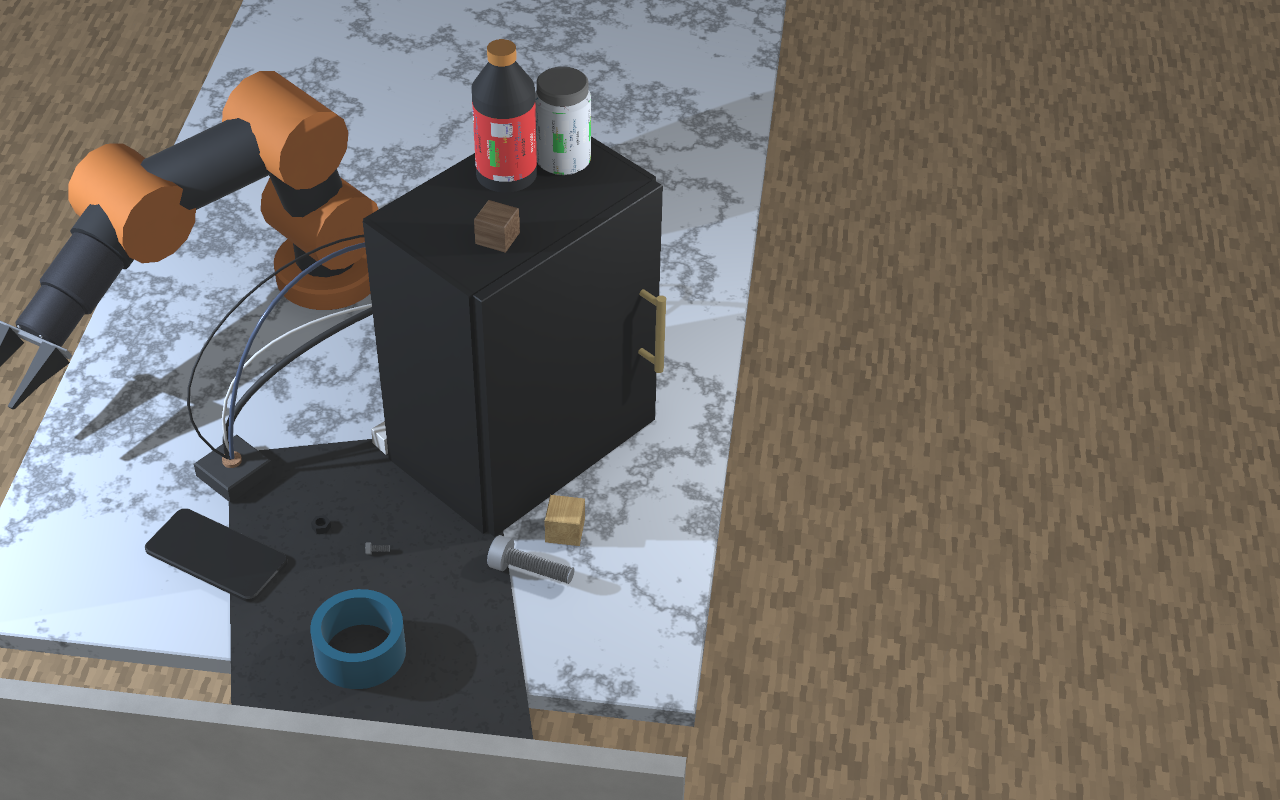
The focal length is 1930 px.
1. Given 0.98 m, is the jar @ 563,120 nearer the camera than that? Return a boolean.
False
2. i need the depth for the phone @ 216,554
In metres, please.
2.18 m from the camera.
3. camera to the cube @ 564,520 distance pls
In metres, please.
I'd estimate 2.19 m.
